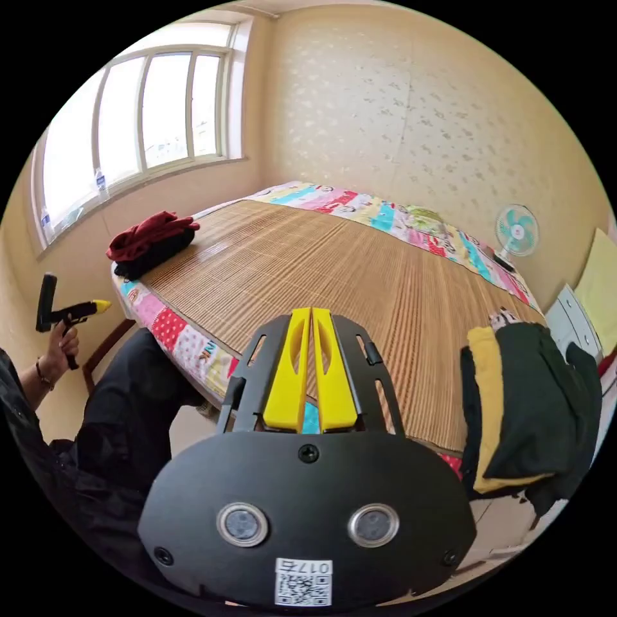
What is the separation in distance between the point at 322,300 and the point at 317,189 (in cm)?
158.9

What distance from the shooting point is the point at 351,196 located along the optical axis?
1.451m

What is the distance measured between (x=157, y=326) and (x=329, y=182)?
2.040 m

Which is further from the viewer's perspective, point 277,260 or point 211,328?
point 277,260

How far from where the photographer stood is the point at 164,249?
59.1 cm

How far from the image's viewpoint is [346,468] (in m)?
0.040

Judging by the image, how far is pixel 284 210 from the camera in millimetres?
1049

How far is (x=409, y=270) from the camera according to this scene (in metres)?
0.681

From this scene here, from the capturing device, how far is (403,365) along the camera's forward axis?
1.275 feet

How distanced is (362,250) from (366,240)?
0.418ft

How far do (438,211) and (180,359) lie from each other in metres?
2.104

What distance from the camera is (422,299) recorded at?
1.846 ft

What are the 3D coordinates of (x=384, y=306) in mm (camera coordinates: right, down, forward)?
(234, -22, 523)

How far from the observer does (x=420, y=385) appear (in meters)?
0.351

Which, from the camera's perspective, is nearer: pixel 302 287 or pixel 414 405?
pixel 414 405

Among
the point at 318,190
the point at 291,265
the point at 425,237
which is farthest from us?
the point at 318,190

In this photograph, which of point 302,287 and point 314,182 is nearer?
point 302,287

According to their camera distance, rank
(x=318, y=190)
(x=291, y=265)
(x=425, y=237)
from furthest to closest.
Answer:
1. (x=318, y=190)
2. (x=425, y=237)
3. (x=291, y=265)

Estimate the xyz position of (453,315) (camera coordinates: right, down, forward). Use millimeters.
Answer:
(522, 7, 524)

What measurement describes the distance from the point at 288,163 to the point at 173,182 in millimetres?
1303

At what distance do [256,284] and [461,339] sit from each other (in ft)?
2.275

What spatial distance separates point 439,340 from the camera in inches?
17.54

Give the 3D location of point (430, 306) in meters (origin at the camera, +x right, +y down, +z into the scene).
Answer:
(0.424, -0.025, 0.542)
